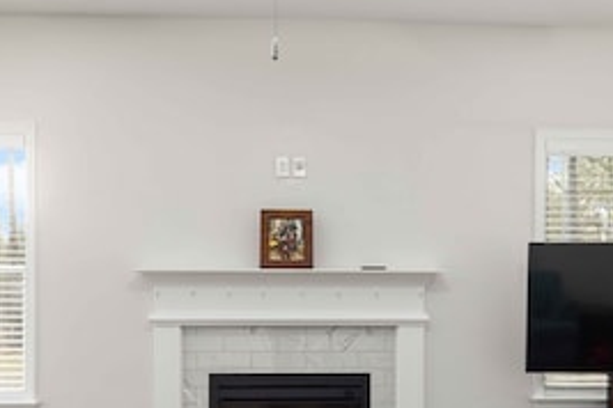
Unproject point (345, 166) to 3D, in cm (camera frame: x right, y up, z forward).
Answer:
(23, 20, 396)

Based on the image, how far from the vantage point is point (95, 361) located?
3787mm

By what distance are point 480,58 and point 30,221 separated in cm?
272

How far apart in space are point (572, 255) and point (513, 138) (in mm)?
838

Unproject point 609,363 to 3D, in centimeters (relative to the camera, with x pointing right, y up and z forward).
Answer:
(156, -83, 337)

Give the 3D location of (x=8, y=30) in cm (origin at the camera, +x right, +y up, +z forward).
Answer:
(-166, 94, 401)

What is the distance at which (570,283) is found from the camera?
346 cm

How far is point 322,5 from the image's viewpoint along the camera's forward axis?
383 centimetres

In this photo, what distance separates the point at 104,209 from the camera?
3.90m

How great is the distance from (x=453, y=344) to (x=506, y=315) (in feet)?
1.16

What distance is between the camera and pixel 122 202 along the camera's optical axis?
12.8 feet

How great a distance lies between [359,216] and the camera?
393 cm

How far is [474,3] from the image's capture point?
375 cm

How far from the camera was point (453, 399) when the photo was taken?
12.4ft

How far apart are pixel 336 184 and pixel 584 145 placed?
146 cm

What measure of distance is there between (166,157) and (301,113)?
2.66ft

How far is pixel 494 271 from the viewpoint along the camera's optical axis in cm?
389

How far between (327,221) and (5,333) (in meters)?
1.94
